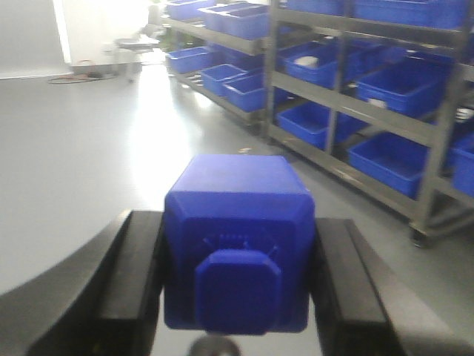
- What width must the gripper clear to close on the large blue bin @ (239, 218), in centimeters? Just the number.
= 3.7
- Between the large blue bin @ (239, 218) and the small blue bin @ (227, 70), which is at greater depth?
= small blue bin
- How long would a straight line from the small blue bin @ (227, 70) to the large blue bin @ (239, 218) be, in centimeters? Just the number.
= 335.1
